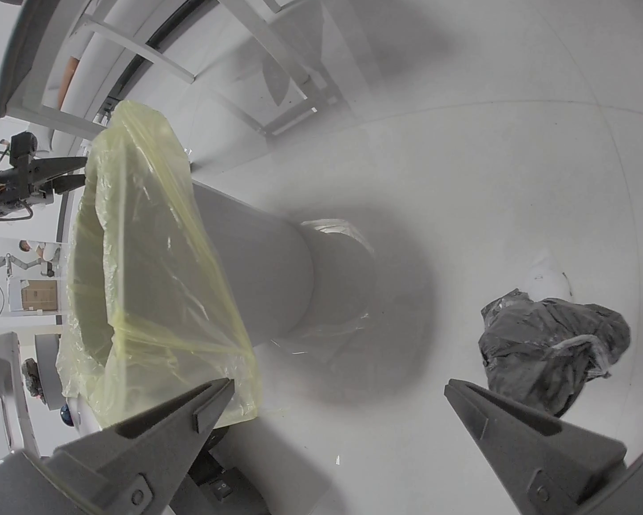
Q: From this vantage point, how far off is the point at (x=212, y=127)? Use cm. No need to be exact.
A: About 47 cm
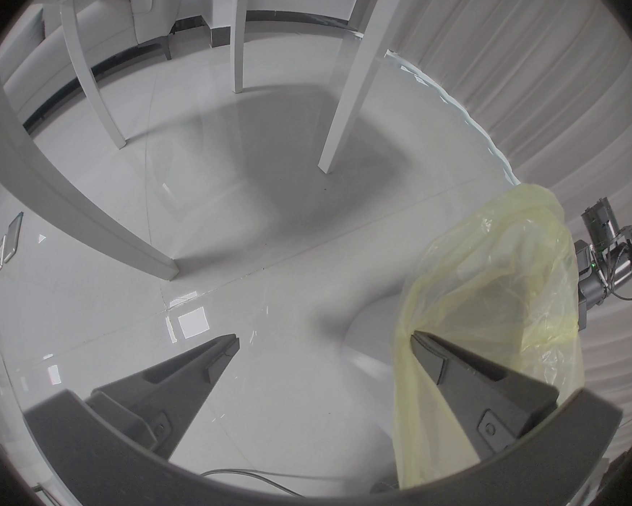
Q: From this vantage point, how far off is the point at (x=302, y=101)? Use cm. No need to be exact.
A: About 43 cm
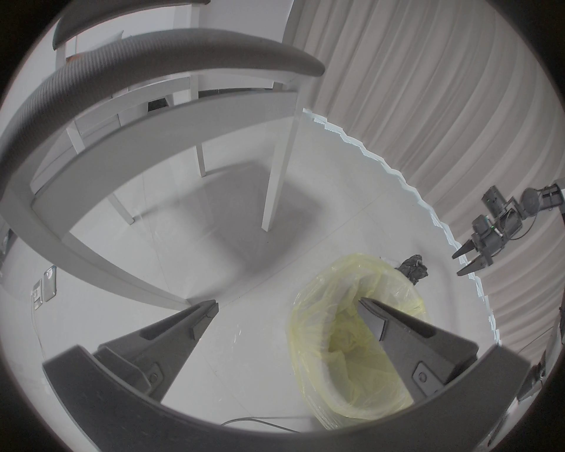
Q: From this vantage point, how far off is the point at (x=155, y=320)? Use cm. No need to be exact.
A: About 28 cm
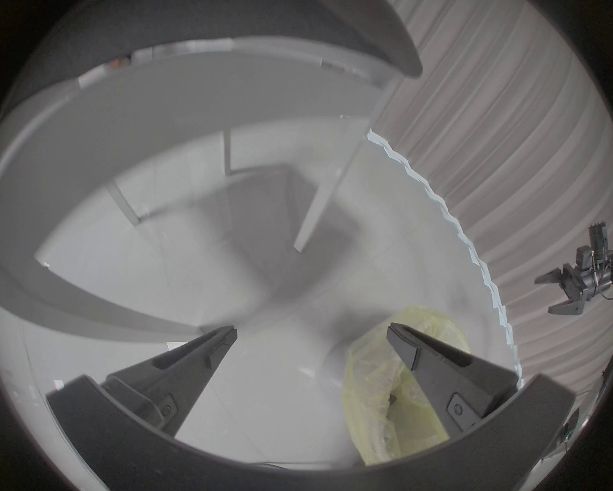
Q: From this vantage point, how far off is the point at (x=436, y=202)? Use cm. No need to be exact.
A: About 97 cm
